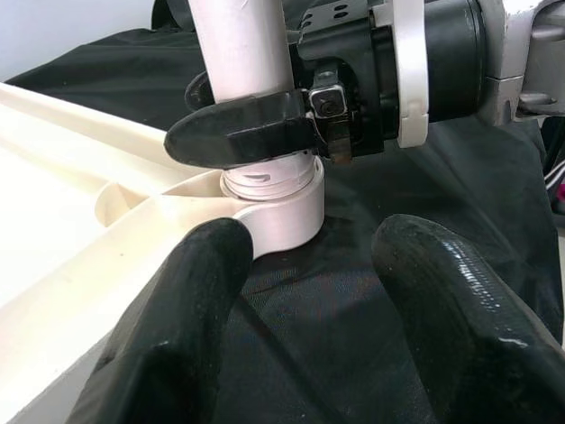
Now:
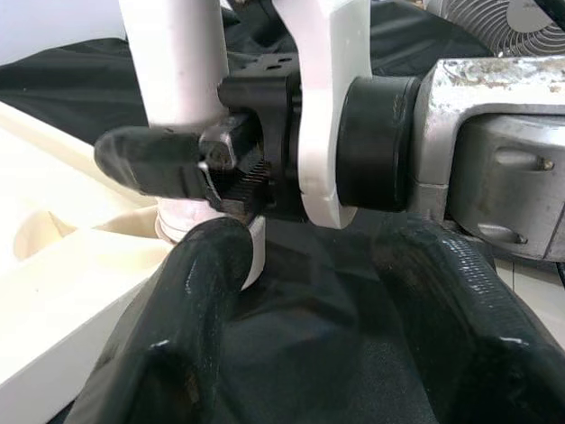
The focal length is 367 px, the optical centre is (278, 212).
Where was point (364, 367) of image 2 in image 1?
hidden
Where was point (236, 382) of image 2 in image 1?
[293, 342]
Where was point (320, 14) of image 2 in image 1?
out of view
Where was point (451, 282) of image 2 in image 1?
on the gripper
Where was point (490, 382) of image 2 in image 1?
on the gripper
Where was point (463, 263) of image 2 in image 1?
on the gripper
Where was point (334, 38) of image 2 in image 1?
out of view
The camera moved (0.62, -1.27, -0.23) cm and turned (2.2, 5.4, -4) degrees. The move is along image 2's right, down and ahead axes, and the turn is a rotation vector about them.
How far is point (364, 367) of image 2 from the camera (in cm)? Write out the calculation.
In image 1: hidden, so can't triangulate
Estimated depth ≈ 18.0 cm
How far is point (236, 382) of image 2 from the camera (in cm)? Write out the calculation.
In image 1: (293, 342)
Lens distortion: small
Corrected for the turn = (293, 342) rotated by (-2.2, -5.4, 4) degrees = (249, 358)
Disparity in y = 358 - 382 = -24 px
Pixels from centre = 358 - 212 = 146 px
Depth = (focal length · move down - pixels from centre · move ahead) / disparity = (367 · (-1.27) - 146 · (-0.23)) / (-24) = (-466.09 - (-33.58)) / (-24) = -432.51 / (-24) = 18.0 cm
